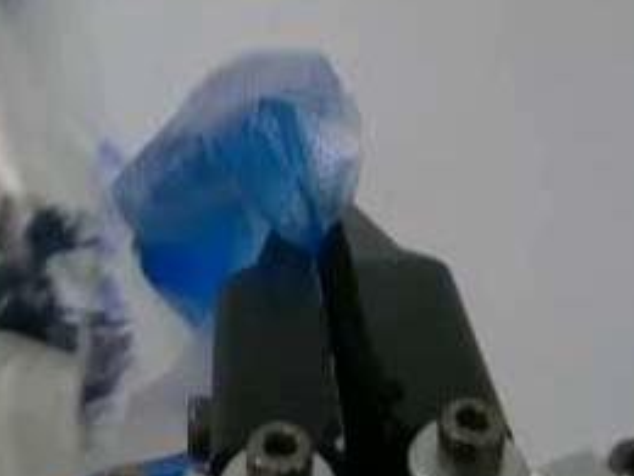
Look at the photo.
Operator: Give the depth of point (503, 130) relative to the camera. Measure in mm.
Robot: 390
Operator: From point (523, 23), how far is point (523, 211), in mm?
Robot: 68
Operator: From where this photo was taken, how far away is point (57, 96), in mm?
Robot: 403
Operator: Measure how far point (503, 130) and point (57, 96) are from each other. Measure in mm.
Robot: 227
Operator: Does point (544, 142) sit beyond the 200 mm mark from the camera?
Robot: Yes
Operator: Check whether the distance from the camera to point (591, 118) is below 200 mm.
Robot: No
Operator: distance point (591, 118) and point (564, 37)
Measure in mm.
Robot: 32
Operator: Depth to point (523, 211), please. Measure in mm.
Robot: 387
